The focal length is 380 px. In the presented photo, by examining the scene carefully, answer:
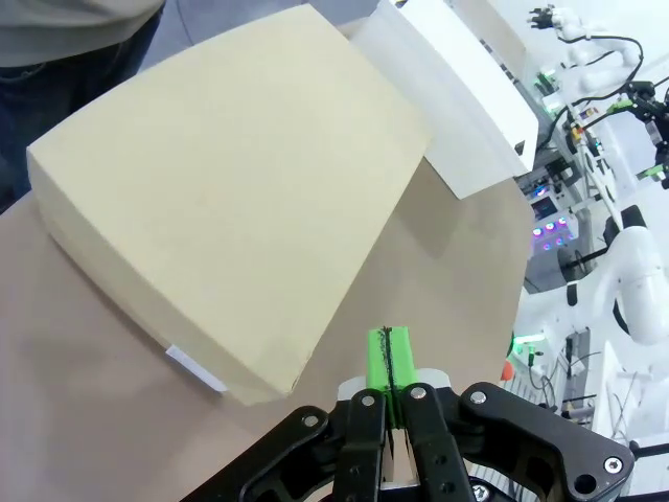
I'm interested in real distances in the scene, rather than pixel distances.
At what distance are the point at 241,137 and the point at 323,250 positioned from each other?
3.95 inches

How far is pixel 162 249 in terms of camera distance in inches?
7.77

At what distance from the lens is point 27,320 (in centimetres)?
22.2

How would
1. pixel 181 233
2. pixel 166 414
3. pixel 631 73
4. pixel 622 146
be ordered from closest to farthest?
pixel 181 233 < pixel 166 414 < pixel 631 73 < pixel 622 146

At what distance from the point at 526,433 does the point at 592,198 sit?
2876 mm

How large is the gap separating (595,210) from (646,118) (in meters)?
3.105

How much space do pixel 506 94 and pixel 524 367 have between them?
613 mm

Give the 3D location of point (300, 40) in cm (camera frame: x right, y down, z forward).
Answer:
(-4.2, -22.8, 32.7)

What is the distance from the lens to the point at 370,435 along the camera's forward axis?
0.302 feet

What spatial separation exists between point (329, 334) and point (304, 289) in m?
0.159

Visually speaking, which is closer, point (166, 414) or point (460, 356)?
point (166, 414)

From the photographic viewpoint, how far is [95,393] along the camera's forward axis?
0.794ft

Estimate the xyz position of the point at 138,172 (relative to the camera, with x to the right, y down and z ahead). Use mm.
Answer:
(-122, -58, 199)

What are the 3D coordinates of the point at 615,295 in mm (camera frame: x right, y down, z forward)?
(588, 55, 668)

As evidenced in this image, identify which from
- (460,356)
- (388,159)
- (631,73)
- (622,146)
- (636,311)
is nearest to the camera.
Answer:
(388,159)

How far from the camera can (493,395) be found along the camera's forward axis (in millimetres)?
99

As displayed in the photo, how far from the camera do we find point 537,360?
0.836 metres

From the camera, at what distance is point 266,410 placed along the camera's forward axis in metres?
0.327

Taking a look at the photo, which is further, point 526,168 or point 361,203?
point 526,168

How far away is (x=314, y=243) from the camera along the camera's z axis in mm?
263

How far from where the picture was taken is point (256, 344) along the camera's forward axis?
0.215m

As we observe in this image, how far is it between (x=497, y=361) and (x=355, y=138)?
0.430m
